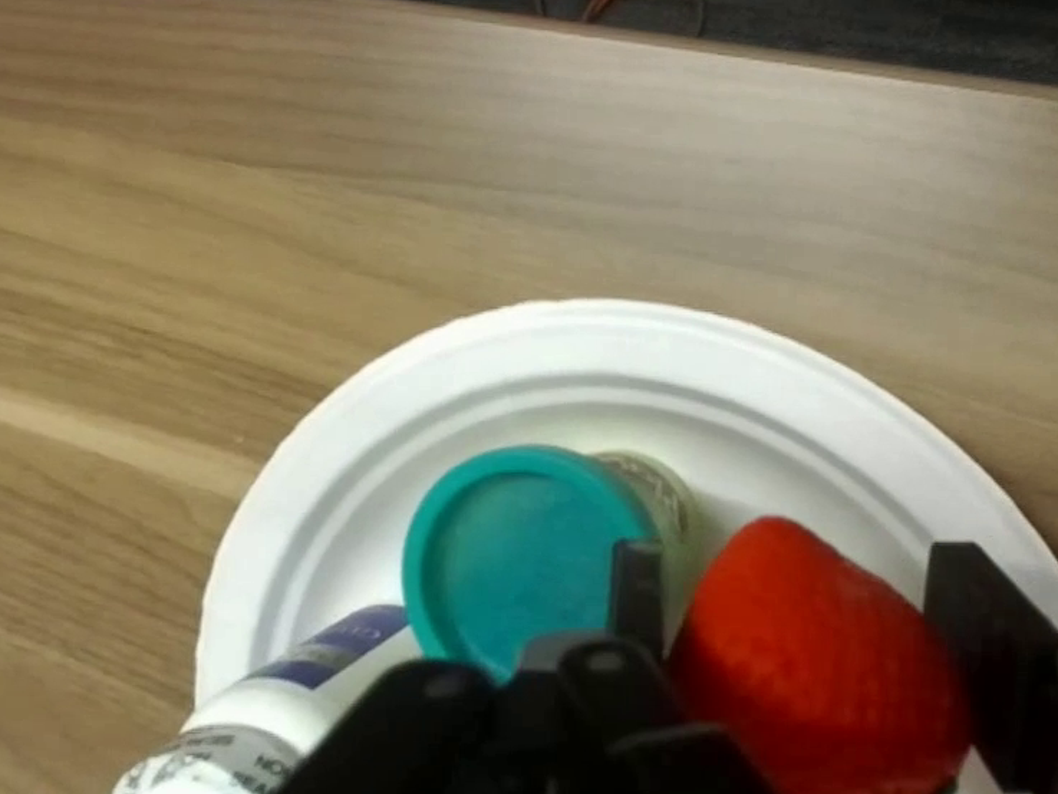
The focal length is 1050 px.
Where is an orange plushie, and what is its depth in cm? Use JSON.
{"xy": [810, 665], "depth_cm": 13.6}
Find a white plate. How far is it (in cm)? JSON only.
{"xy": [676, 385], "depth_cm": 21.3}
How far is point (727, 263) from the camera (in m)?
0.224
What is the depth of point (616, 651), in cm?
12.5
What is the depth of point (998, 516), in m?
0.194
